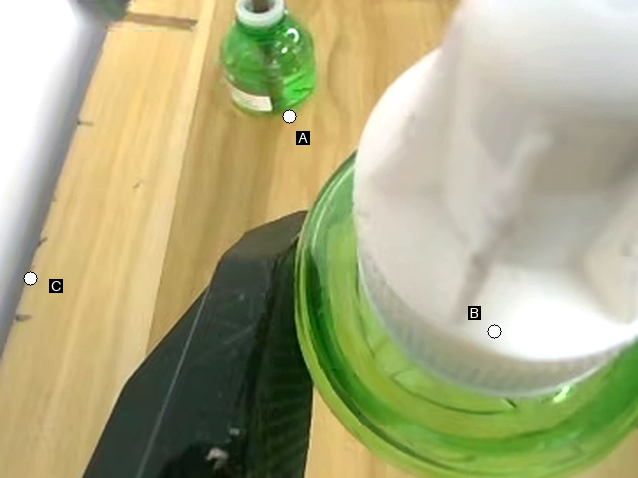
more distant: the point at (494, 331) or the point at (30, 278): The point at (30, 278)
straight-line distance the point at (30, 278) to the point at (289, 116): 0.128 m
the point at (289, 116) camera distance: 0.327 m
